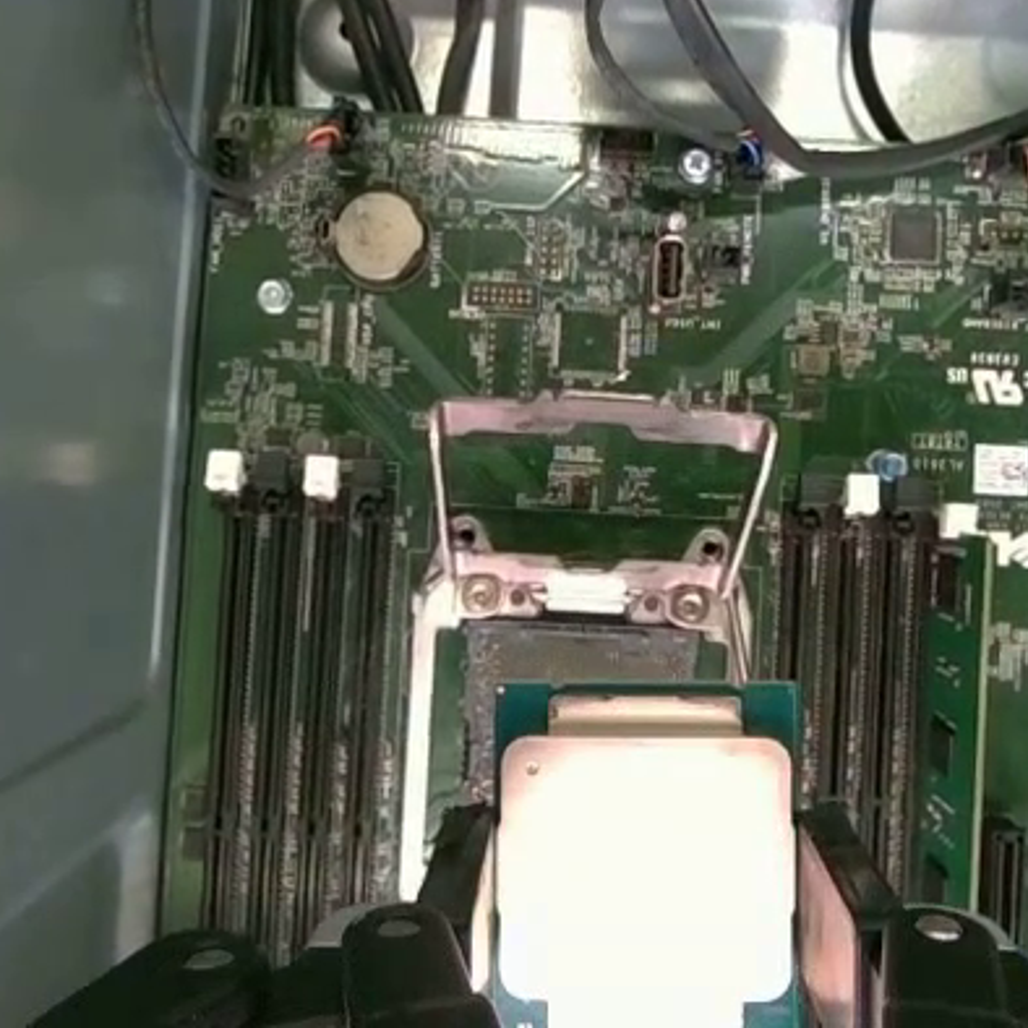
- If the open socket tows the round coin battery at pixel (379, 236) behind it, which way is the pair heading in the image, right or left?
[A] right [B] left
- A
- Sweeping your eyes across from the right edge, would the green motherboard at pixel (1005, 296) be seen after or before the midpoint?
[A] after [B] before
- B
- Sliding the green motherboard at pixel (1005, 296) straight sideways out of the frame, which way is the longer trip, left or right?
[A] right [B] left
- B
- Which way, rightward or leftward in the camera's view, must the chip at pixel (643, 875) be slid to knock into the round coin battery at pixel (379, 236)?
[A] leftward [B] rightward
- A
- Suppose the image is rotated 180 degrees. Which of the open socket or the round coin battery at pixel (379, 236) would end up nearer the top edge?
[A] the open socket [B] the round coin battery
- A
